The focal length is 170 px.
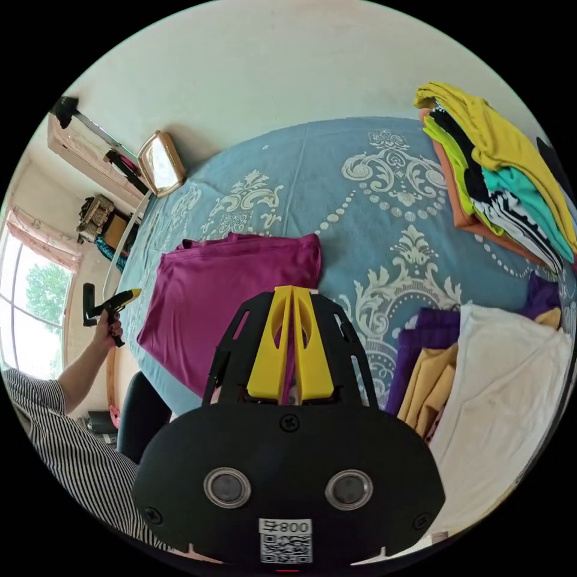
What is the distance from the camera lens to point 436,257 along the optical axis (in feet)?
0.807

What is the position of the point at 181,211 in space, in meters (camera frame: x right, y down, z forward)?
(-0.594, -0.443, 0.738)

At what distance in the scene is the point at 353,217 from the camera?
339 millimetres

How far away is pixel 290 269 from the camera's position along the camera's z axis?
0.346 meters

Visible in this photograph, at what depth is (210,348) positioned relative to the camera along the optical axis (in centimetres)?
38.3

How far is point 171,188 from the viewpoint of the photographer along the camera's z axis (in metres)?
0.925

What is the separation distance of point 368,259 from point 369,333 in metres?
0.138

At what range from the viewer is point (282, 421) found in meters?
0.046

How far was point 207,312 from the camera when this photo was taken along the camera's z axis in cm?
42.3

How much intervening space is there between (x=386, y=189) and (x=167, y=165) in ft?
4.424

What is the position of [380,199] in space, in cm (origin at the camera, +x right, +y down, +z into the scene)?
(20.8, -21.6, 32.4)

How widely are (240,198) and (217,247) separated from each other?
0.717ft

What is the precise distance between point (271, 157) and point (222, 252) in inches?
17.30

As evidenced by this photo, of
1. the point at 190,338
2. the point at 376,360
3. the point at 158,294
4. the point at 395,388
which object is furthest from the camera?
the point at 158,294

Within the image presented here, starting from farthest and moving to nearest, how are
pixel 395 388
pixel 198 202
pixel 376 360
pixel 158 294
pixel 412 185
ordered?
1. pixel 198 202
2. pixel 158 294
3. pixel 412 185
4. pixel 376 360
5. pixel 395 388

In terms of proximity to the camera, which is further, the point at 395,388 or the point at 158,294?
the point at 158,294

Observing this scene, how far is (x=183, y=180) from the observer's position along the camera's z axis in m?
0.883

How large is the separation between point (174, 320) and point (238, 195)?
0.493 m

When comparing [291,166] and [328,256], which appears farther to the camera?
[291,166]

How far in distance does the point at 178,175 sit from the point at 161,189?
0.360 metres

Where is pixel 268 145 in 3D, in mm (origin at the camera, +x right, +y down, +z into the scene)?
(-100, -661, 578)

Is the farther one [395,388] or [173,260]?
[173,260]

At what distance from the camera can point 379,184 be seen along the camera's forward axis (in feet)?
1.099
